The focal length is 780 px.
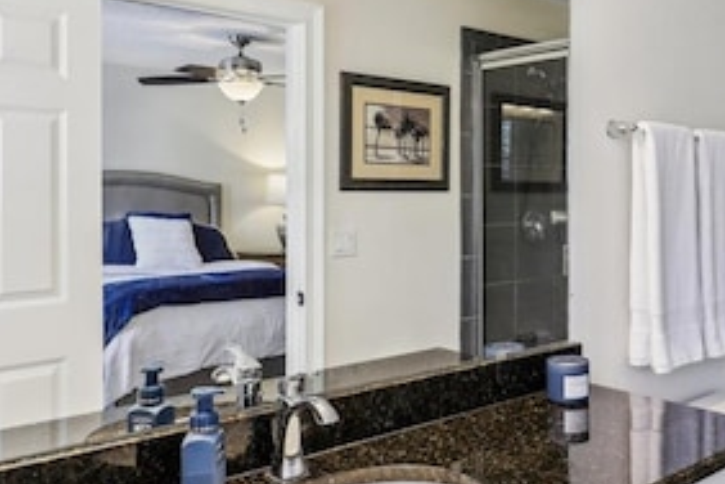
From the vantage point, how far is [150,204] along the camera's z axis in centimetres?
131

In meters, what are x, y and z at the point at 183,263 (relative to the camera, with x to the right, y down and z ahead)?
(-0.28, 0.03, 1.37)

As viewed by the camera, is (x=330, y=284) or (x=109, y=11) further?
(x=330, y=284)

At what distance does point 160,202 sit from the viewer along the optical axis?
1.32m

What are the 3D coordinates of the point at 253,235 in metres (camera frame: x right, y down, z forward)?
(-0.18, -0.02, 1.44)

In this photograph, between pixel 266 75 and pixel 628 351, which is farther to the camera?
pixel 628 351

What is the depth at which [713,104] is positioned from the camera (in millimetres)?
2266

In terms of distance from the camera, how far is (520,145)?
5.87 ft

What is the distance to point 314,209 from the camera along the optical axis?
151 cm

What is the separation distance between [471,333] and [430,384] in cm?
18

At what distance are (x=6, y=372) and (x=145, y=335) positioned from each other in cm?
19

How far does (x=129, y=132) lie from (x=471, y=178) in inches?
29.2

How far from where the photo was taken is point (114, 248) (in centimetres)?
129

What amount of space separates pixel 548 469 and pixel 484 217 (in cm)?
62

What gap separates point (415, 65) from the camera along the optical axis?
161 cm

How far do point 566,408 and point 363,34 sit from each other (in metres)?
0.90

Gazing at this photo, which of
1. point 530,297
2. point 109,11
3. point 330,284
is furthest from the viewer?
point 530,297

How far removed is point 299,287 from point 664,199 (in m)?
1.03

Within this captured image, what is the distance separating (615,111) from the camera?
196 cm

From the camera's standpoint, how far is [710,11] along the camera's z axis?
2235mm

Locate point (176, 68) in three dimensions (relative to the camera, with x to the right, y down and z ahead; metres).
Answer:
(-0.29, -0.28, 1.33)

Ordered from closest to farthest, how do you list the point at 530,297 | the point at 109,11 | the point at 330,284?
the point at 109,11, the point at 330,284, the point at 530,297

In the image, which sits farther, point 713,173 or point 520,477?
point 713,173
